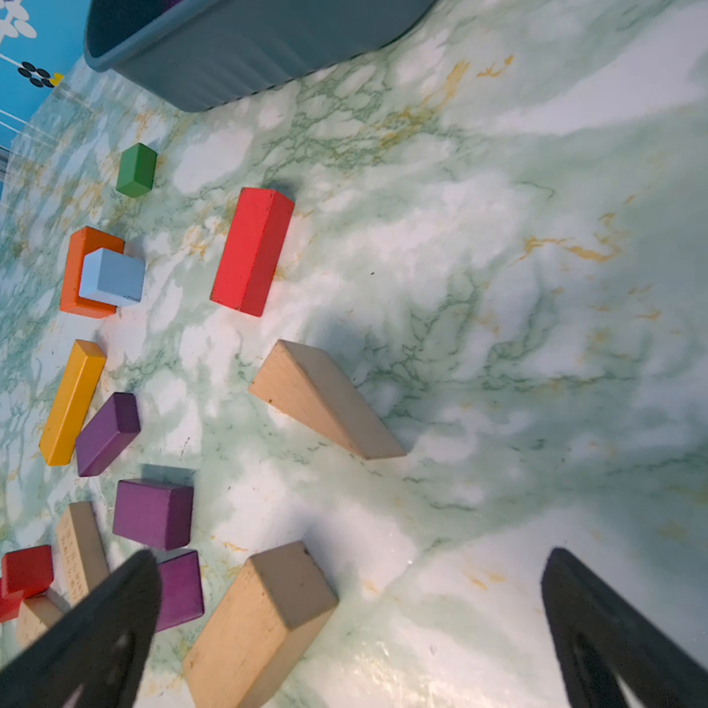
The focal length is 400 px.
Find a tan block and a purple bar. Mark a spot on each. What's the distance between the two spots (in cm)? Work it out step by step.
Tan block: pixel (300, 382), depth: about 14.5 cm
Purple bar: pixel (182, 596), depth: about 20.0 cm
Offset across the image: about 12.5 cm
Depth offset = 20.0 - 14.5 = 5.5 cm
Total distance = sqrt(offset across the image^2 + depth offset^2) = sqrt(12.5^2 + 5.5^2) = 13.7 cm
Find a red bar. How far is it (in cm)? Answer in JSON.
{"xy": [265, 210], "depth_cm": 19.8}
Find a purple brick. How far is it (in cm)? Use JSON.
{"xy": [111, 429], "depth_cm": 25.8}
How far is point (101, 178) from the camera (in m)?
0.37
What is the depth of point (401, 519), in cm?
14.6
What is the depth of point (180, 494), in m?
0.21
